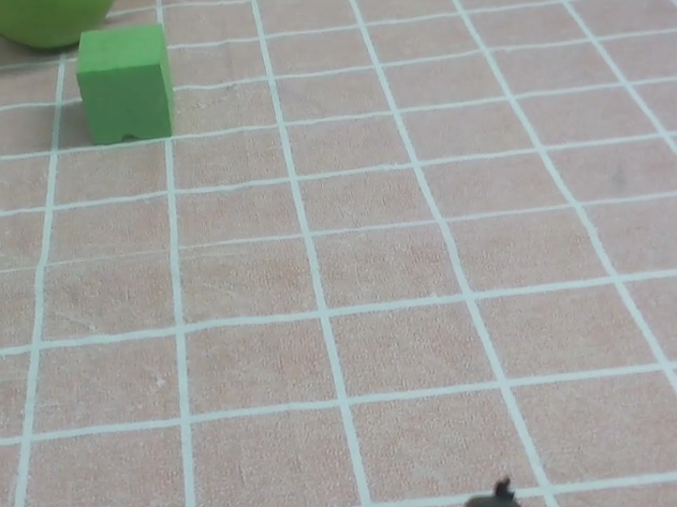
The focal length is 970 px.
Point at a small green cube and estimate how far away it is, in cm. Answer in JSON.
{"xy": [120, 59], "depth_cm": 40.2}
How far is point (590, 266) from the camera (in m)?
0.342
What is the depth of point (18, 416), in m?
0.312
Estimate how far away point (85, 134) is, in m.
0.431
